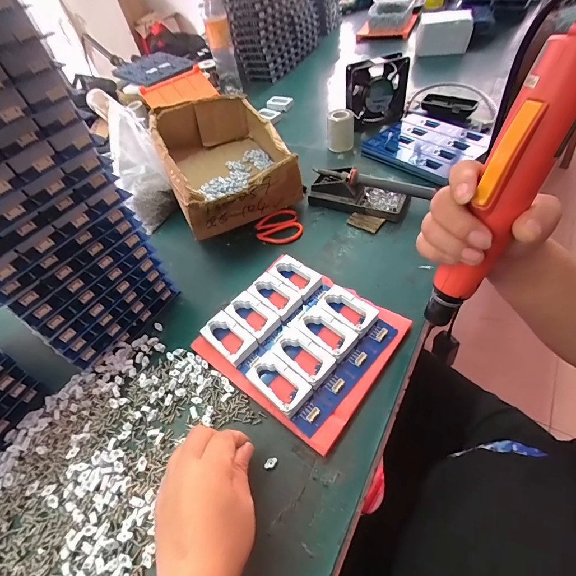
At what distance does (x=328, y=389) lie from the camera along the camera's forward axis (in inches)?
14.16

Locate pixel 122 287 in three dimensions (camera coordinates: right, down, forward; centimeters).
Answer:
(-21.2, 0.0, 41.9)

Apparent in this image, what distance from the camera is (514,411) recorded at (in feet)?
1.668

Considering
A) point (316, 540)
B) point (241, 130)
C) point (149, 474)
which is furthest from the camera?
point (241, 130)

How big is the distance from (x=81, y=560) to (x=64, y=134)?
15.55 inches

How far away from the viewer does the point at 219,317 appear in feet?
1.382

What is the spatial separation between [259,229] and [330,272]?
0.492 feet

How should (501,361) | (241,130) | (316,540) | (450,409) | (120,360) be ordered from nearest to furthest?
(316,540), (120,360), (450,409), (241,130), (501,361)

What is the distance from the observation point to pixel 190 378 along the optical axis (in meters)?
0.393

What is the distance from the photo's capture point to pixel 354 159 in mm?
641

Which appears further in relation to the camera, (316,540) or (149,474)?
(149,474)

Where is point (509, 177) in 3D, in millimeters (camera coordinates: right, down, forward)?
(151, -75, 223)

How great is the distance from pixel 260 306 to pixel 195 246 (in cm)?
20.1

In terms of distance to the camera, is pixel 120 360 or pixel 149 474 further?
pixel 120 360

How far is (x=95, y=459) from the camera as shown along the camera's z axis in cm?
34.9

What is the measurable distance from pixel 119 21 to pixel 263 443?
2727mm

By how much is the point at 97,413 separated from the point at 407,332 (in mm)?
382

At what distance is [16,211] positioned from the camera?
11.50 inches

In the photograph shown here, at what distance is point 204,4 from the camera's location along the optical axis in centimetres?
81.7

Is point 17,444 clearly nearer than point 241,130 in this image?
Yes

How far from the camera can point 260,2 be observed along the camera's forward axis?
84.8cm

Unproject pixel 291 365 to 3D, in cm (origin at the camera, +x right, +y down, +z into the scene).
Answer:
(0.4, 8.8, 36.9)

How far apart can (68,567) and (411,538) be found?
0.339 m
